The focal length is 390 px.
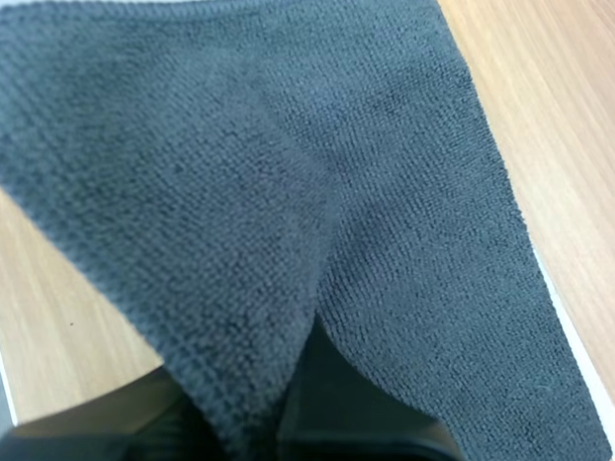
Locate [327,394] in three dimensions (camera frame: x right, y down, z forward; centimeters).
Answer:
(0.4, 2.9, 6.8)

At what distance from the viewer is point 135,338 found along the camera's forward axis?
153 millimetres

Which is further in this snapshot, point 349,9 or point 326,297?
point 349,9

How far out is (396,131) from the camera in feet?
0.567

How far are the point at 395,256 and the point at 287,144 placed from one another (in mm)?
63

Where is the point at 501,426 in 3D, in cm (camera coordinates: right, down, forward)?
(7.9, 8.0, 15.4)

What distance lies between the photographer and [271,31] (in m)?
0.165

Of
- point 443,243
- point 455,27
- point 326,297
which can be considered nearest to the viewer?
point 326,297

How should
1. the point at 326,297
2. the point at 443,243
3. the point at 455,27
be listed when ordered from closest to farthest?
the point at 326,297 → the point at 443,243 → the point at 455,27

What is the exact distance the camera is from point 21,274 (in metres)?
0.153

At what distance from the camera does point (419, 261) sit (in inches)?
6.36

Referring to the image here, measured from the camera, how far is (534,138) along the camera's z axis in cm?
18.8

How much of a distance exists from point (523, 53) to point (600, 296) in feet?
0.419

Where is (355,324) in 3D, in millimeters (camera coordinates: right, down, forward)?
(19, 36, 148)

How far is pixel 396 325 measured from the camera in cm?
15.3

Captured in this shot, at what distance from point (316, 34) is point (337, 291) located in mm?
113

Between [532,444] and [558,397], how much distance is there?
0.075 ft

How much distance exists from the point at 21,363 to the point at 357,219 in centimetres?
14.1

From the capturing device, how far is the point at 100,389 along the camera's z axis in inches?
5.84

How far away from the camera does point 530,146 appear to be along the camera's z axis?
7.36 inches

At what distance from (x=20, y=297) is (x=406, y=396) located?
0.513 ft

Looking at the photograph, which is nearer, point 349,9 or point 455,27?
point 349,9
